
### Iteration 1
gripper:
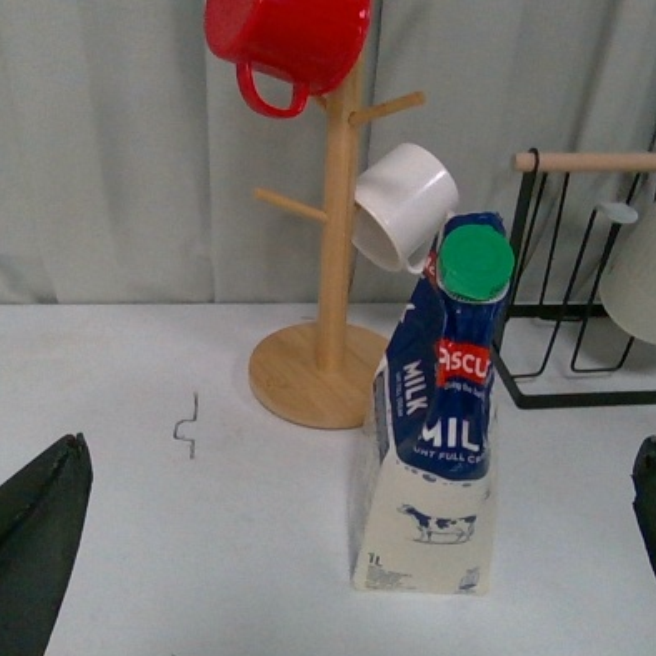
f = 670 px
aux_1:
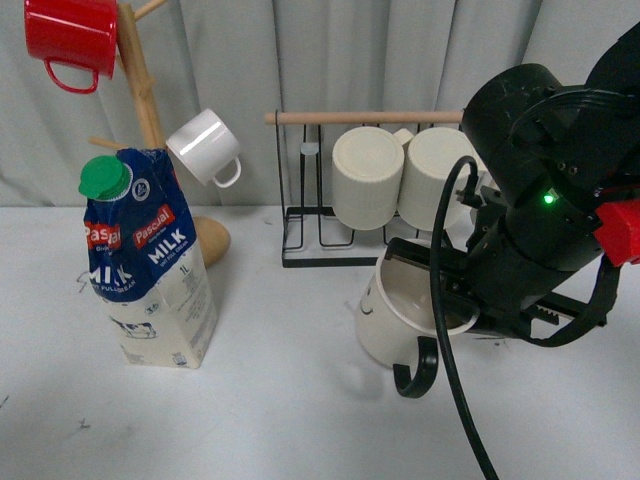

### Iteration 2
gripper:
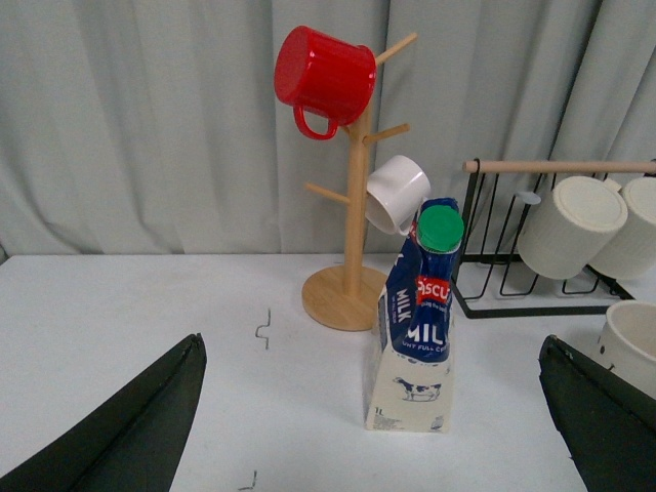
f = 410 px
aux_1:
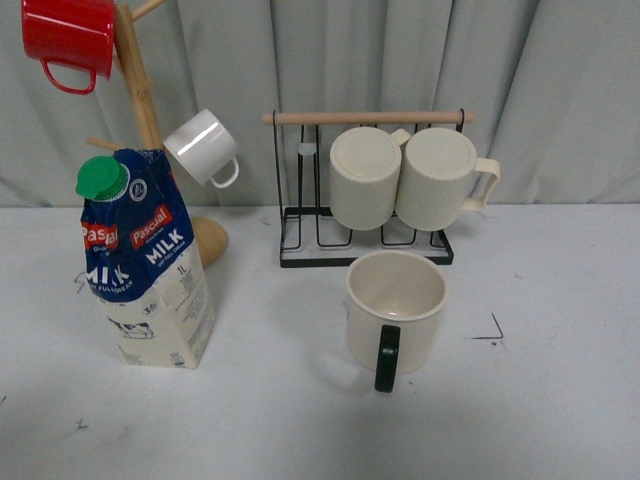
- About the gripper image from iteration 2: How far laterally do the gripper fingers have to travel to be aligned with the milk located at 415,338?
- right: 2.1 in
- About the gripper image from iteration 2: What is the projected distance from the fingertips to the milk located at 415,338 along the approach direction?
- about 5.4 in
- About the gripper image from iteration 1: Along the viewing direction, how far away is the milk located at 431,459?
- about 11.3 in
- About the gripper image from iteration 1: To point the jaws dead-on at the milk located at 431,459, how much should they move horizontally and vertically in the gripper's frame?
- right: 2.1 in, down: 5.2 in
